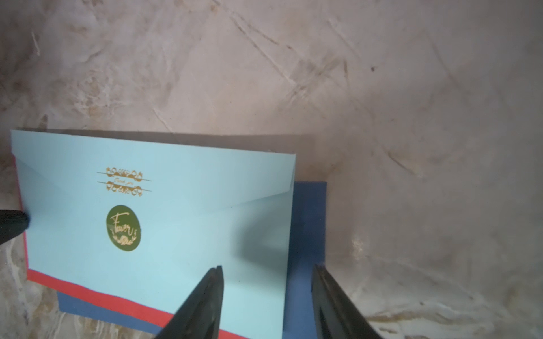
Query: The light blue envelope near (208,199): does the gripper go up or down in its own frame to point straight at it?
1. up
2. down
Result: 1.
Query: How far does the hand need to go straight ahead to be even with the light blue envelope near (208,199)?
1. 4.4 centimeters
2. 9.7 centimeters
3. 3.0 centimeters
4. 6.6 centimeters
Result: 3.
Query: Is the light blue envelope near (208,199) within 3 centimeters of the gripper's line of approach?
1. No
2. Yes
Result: 1.
